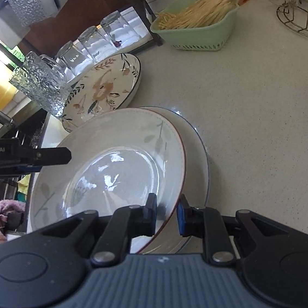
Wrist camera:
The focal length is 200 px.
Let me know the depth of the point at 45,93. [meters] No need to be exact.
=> 0.35 meters, roughly.
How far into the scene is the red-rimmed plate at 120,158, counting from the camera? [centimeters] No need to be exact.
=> 20 centimeters or so.
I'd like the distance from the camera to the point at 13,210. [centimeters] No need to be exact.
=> That's 40 centimeters.
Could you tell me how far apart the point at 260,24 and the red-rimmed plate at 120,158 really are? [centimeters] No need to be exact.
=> They're about 33 centimeters apart.
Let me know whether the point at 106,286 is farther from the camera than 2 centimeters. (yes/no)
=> Yes.
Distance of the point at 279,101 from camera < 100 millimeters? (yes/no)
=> No.
